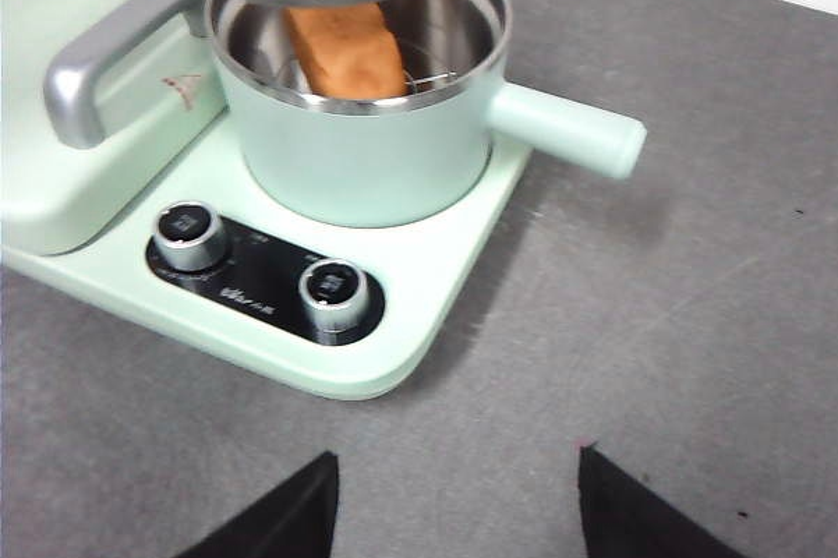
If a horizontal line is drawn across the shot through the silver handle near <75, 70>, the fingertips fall below it.
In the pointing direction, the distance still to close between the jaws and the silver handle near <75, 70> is 231 millimetres.
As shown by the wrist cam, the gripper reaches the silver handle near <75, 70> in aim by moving up.
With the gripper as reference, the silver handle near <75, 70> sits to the left.
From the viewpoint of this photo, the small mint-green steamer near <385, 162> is 317 millimetres away.
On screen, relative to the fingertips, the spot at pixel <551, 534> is lower.
